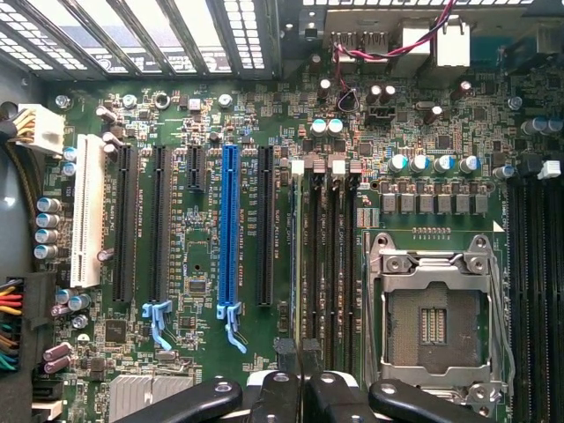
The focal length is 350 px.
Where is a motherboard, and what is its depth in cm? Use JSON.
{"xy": [230, 219], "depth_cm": 19.6}
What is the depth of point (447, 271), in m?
0.192
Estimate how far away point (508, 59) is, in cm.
20.2
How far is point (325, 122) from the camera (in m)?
0.206
